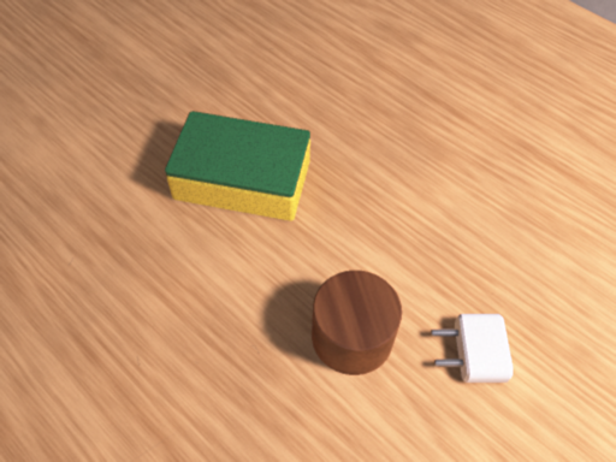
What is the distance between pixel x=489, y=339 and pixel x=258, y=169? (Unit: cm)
17.8
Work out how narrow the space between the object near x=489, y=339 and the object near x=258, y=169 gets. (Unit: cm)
11.8
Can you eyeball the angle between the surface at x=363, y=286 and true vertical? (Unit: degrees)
90
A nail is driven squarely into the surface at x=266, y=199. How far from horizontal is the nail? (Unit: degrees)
1
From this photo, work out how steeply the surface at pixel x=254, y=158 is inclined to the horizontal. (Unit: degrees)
0
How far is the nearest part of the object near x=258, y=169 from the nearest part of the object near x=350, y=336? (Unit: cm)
6.7
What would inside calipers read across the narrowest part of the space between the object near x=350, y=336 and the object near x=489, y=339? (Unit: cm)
2.2
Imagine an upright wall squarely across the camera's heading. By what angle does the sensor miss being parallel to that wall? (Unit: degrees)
57
